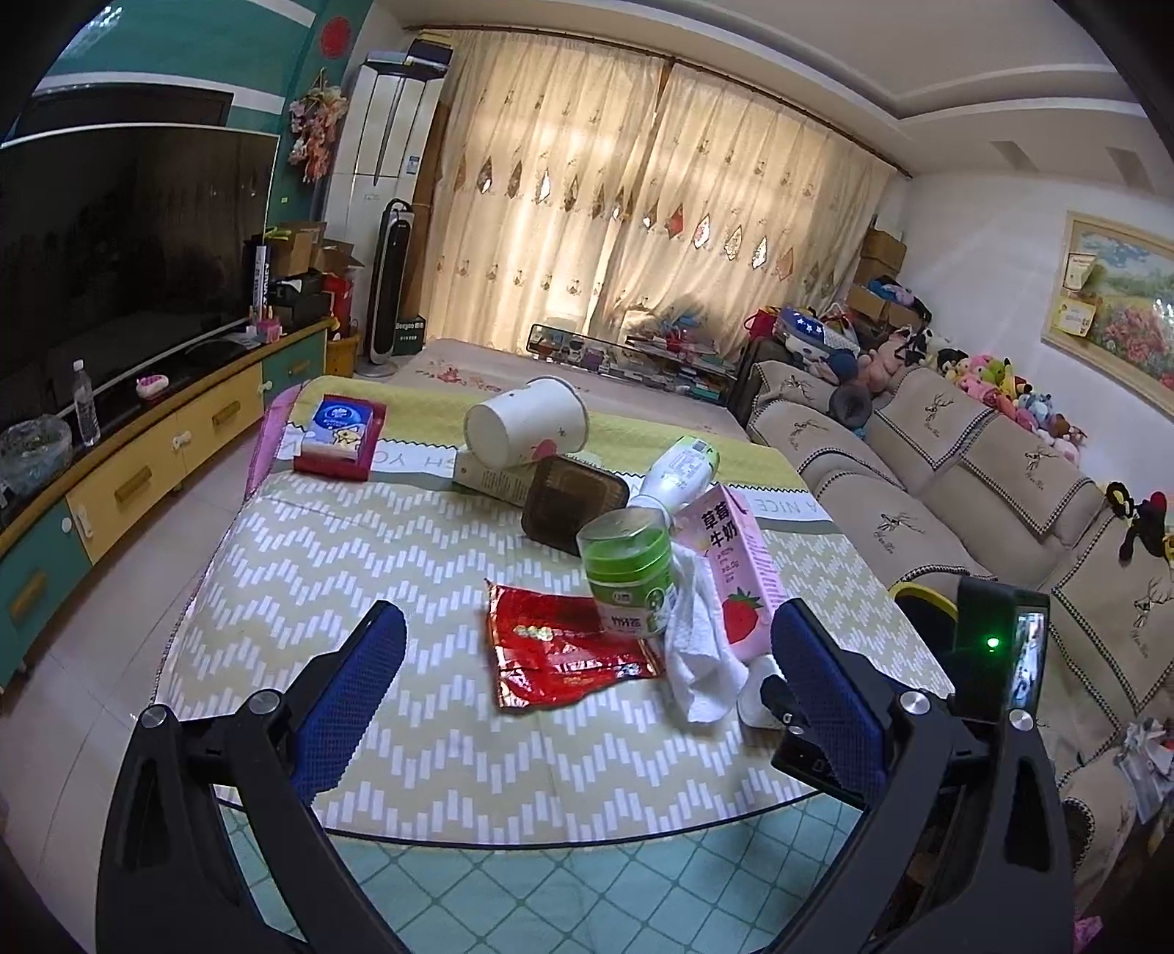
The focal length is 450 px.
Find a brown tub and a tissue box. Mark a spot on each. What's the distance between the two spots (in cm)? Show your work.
Brown tub: at (571, 506), depth ≈ 34.2 cm
Tissue box: at (337, 433), depth ≈ 35.0 cm
Difference in the image plane ≈ 21.5 cm
Depth difference = 35.0 - 34.2 = 0.8 cm
Total distance = √(difference in the image plane² + depth difference²) = √(21.5² + 0.8²) = 21.5 cm
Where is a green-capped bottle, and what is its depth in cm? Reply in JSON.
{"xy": [679, 470], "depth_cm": 41.1}
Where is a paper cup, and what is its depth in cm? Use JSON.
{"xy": [528, 426], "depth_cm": 34.3}
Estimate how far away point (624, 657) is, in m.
0.273
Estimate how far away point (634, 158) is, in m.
2.291
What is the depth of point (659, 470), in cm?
40.9
